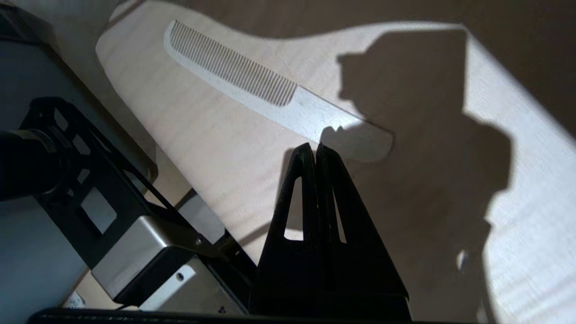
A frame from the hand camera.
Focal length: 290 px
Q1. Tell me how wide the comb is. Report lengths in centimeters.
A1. About 2.7 centimeters

